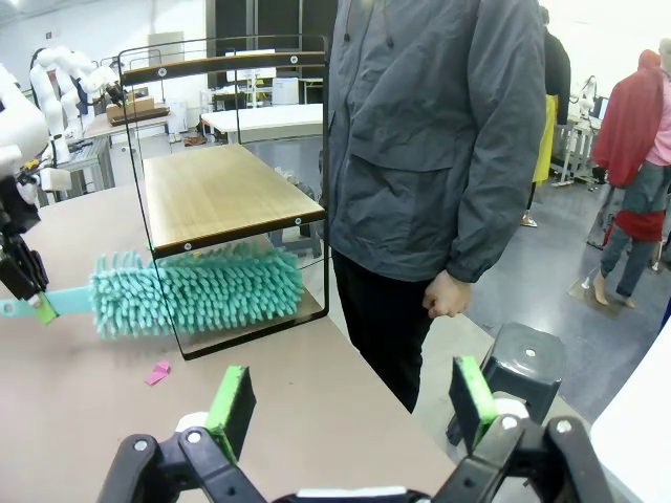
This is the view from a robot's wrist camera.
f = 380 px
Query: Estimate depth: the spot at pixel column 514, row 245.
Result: Around 2459 millimeters.
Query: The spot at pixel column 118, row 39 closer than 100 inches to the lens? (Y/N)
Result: N.
